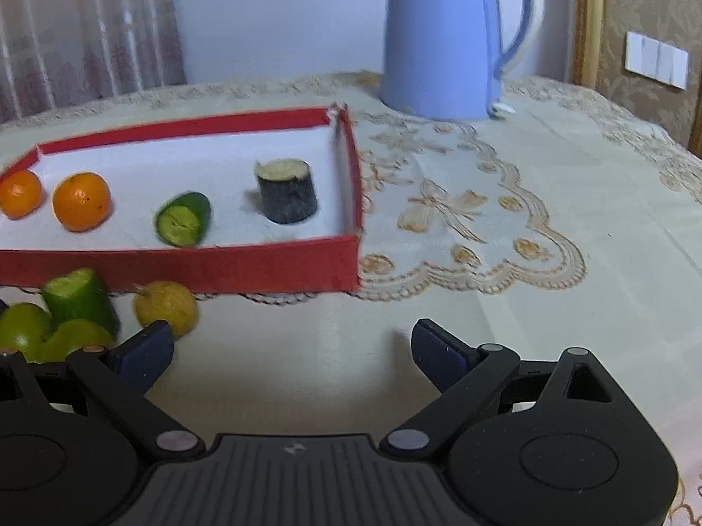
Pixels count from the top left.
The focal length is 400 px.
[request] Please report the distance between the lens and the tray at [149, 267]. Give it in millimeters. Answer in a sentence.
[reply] The distance between the lens and the tray at [149, 267] is 185mm.
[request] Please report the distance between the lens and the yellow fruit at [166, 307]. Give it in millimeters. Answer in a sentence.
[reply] The distance between the lens and the yellow fruit at [166, 307] is 165mm.
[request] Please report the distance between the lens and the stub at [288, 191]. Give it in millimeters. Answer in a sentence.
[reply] The distance between the lens and the stub at [288, 191] is 231mm.
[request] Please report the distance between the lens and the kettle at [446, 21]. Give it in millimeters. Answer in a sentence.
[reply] The distance between the lens and the kettle at [446, 21] is 358mm.
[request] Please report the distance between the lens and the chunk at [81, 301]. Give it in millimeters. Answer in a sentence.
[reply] The distance between the lens and the chunk at [81, 301] is 161mm.
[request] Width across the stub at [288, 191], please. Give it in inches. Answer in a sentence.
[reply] For the stub at [288, 191], the width is 1.3in.
